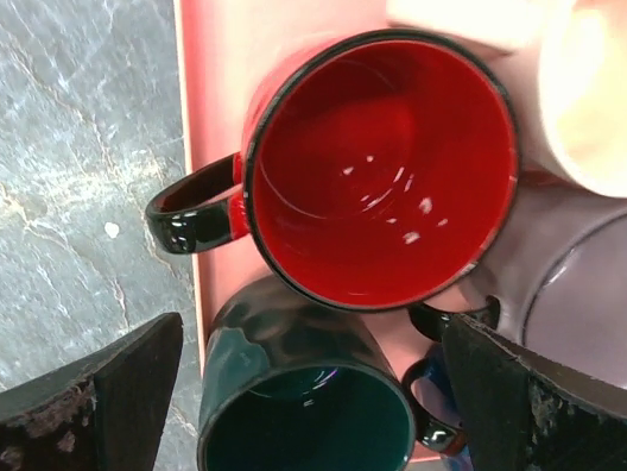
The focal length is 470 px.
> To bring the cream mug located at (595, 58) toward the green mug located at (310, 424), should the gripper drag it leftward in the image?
Yes
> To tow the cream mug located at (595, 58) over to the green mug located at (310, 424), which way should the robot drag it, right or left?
Left
